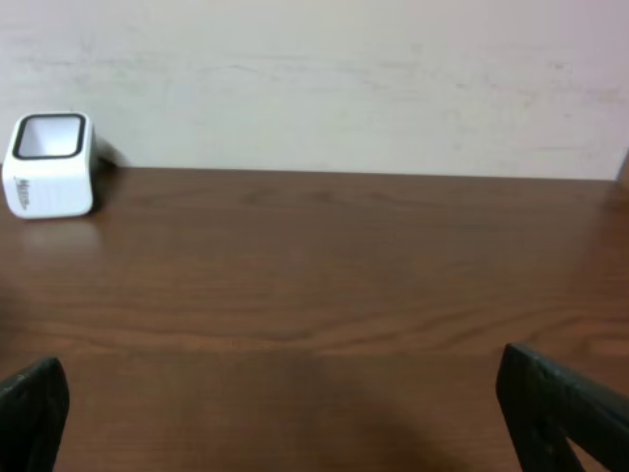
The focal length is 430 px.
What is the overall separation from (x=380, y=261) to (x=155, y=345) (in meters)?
0.230

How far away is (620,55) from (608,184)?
180 mm

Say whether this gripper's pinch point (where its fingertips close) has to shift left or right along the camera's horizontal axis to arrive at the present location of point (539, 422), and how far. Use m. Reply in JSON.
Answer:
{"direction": "right", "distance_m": 0.053}

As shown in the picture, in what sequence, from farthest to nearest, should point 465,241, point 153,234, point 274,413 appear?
1. point 465,241
2. point 153,234
3. point 274,413

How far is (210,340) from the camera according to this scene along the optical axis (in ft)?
1.052

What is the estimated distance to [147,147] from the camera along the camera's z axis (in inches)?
22.72

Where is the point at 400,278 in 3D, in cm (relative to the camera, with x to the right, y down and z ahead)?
(8.0, 4.0, 41.1)

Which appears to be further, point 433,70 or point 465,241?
point 433,70

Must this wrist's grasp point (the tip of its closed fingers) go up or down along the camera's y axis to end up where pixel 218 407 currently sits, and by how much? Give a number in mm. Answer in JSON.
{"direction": "down", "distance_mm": 77}

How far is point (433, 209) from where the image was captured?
544mm

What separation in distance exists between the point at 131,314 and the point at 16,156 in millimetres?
242

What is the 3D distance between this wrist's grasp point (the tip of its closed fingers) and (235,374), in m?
0.215

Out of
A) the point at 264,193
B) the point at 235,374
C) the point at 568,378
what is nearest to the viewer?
the point at 568,378

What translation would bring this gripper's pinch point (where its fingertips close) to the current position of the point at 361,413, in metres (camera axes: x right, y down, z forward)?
(0.039, 0.081, 0.185)

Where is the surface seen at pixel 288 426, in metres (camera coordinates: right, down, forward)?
(-0.016, 0.120, 0.266)

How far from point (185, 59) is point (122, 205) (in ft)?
0.661

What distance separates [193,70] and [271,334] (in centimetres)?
37.3

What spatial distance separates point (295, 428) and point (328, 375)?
48 mm

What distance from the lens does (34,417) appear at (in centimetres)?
7.8

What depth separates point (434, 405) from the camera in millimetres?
291

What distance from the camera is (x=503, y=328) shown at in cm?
36.5

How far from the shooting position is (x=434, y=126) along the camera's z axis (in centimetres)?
60.2

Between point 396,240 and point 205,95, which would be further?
point 205,95

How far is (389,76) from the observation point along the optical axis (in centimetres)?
56.2

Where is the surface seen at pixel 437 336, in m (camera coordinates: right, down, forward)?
(0.097, 0.080, 0.349)

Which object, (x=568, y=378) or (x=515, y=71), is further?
(x=515, y=71)

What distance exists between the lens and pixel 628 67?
588 millimetres
